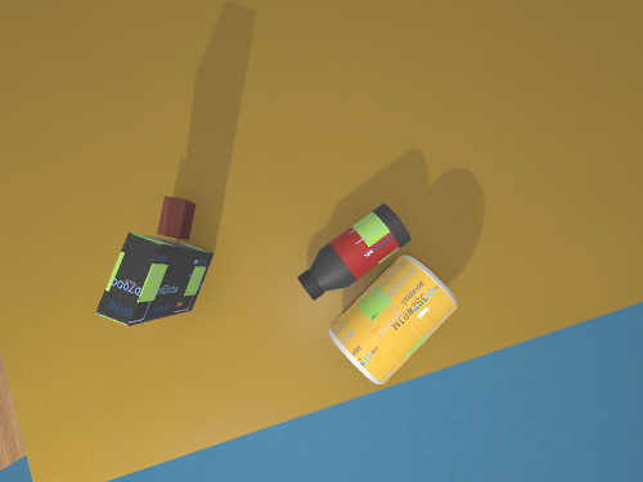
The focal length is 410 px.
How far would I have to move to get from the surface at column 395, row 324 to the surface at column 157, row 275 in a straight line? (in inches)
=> About 8.1 inches
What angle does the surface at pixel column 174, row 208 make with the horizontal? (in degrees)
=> About 0 degrees
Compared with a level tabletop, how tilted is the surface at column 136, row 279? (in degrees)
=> About 0 degrees
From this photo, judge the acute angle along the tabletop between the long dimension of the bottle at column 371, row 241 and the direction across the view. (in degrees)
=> About 36 degrees
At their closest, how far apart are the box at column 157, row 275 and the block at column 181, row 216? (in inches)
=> About 0.2 inches
